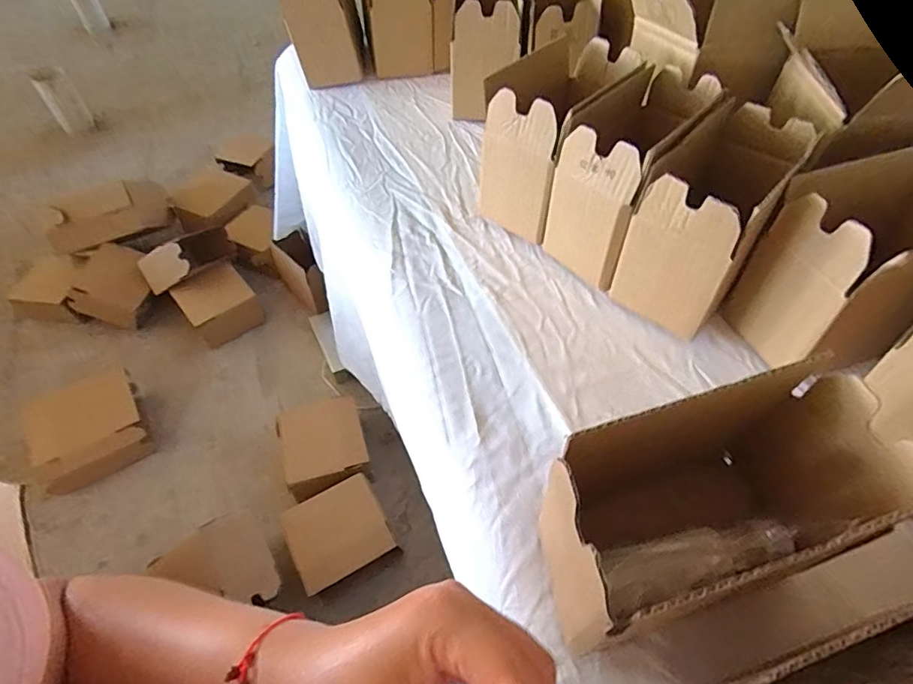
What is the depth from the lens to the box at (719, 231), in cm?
53.8
